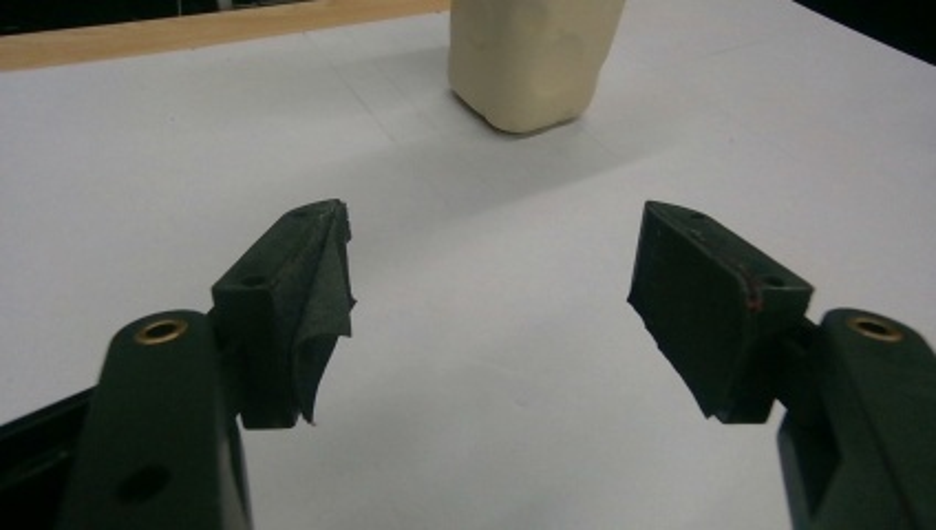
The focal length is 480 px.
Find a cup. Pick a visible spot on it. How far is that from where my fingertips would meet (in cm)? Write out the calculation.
Where the fingertips would meet: at (489, 244), depth ≈ 10.8 cm
Cup: at (530, 58), depth ≈ 26.1 cm
Ahead = object depth − fingertip depth = 26.1 − 10.8 = 15.3 cm
Right of the fingertips ≈ 2.9 cm
Down from the fingertips ≈ -10.8 cm
Total distance = √(ahead² + right² + down²) = √(15.3² + 2.9² + (-10.8)²) = 19.0 cm
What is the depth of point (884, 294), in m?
0.255
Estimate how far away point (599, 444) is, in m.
0.183
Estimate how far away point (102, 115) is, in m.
0.278
